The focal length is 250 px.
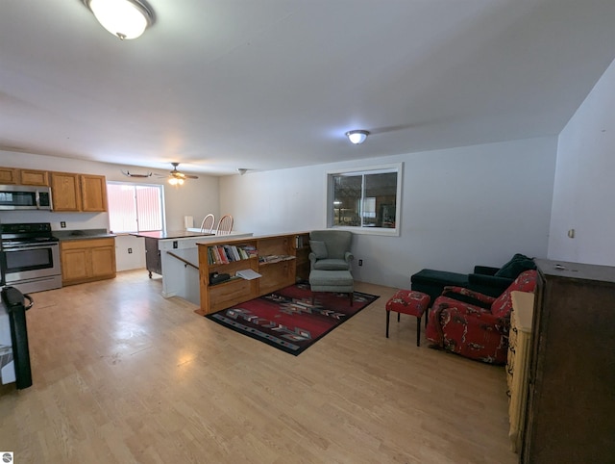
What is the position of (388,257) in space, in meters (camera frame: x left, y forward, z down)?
(-1.54, 4.74, 0.48)

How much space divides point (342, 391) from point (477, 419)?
3.15 feet

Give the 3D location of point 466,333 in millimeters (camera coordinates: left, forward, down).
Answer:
(-1541, 2426, 983)

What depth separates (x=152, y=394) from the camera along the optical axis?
6.53 ft

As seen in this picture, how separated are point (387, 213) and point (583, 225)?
281cm

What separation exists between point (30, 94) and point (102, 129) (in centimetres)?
101

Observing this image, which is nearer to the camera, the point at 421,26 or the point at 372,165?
the point at 421,26

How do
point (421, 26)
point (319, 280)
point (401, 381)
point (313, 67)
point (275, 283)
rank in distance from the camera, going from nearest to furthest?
point (421, 26), point (313, 67), point (401, 381), point (319, 280), point (275, 283)

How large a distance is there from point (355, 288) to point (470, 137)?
2984 mm

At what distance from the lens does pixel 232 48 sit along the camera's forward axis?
1.59 m

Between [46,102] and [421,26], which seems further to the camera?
[46,102]

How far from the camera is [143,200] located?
6.29 m

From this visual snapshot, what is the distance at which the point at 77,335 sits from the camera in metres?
2.89

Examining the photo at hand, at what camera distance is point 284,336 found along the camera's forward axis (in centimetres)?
290

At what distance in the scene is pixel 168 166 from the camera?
5.81 m

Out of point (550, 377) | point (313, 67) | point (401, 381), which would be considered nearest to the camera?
point (550, 377)

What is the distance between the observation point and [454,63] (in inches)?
68.0

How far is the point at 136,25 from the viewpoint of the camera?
1.29 meters

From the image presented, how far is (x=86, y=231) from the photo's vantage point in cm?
530

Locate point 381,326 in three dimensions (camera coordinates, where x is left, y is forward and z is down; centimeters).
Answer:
(-93, 318, 120)

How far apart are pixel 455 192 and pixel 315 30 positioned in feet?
11.6

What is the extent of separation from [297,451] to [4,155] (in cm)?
655

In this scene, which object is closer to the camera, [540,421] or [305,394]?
[540,421]
